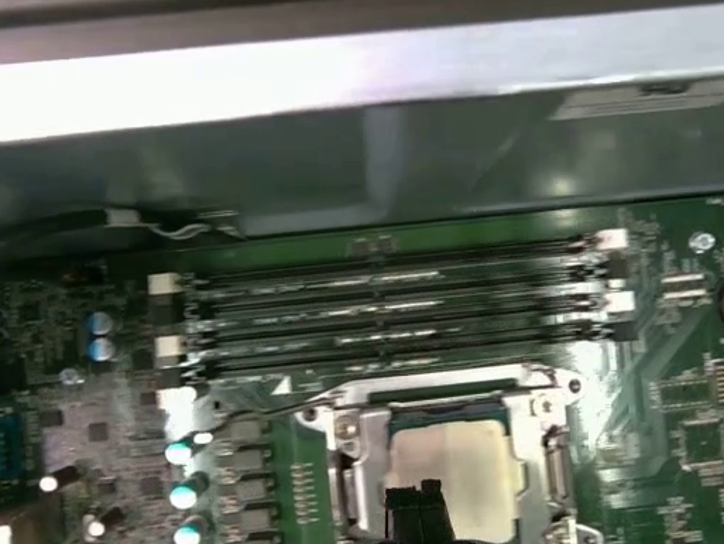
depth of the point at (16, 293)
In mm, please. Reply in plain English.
I'd say 200 millimetres.

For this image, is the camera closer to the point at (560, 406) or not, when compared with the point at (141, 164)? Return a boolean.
False

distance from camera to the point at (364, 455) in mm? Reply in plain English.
Somewhere near 189 millimetres.

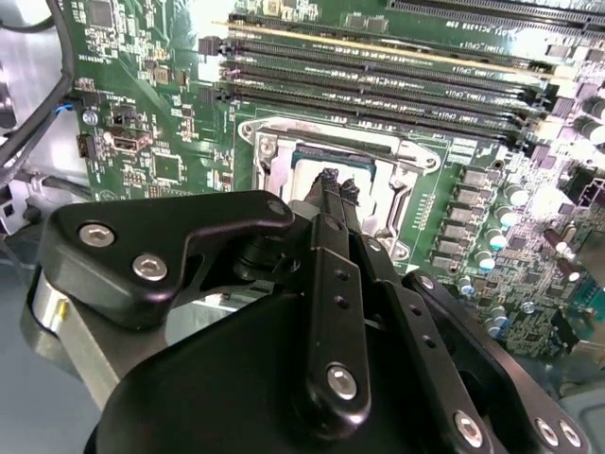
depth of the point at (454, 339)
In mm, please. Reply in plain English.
I'd say 102 millimetres.

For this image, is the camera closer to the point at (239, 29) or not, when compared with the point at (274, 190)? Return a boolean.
True

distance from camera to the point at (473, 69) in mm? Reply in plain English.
Somewhere near 161 millimetres.

